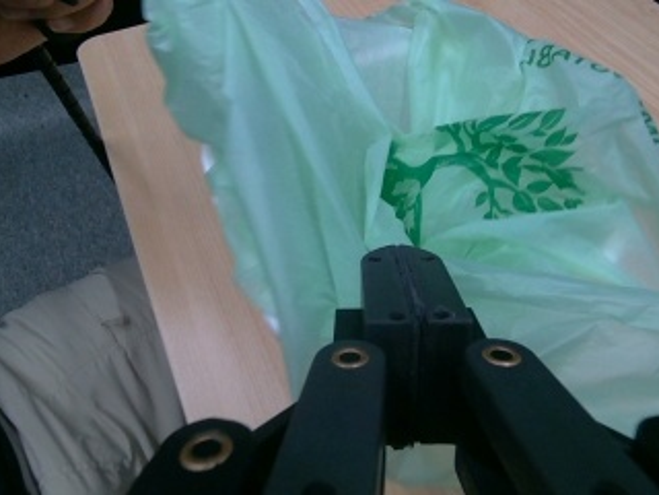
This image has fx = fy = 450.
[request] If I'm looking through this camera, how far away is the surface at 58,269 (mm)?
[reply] 1086 mm
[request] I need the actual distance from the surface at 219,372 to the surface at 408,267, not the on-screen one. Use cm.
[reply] 21 cm
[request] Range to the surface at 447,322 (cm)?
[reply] 8 cm
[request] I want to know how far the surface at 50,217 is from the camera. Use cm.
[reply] 117 cm
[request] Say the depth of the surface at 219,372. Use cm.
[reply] 28 cm
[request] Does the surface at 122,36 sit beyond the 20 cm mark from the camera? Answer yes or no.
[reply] yes
